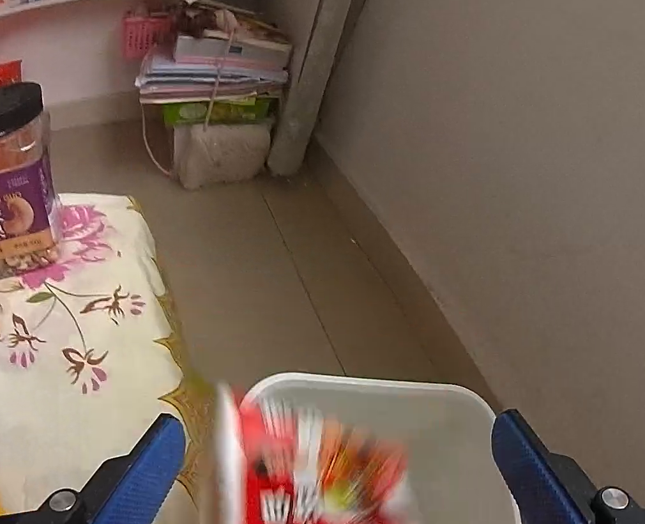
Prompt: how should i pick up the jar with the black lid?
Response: grip it around the sides of its body and keep it upright as you lift.

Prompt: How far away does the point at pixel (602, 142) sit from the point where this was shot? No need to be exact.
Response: 37cm

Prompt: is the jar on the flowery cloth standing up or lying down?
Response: standing upright

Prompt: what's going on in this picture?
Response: a gripper's blue fingers are around a white bin with a blurry red packet at its opening, next to a flowery cloth with a jar on it and a tied stack of papers by the wall.

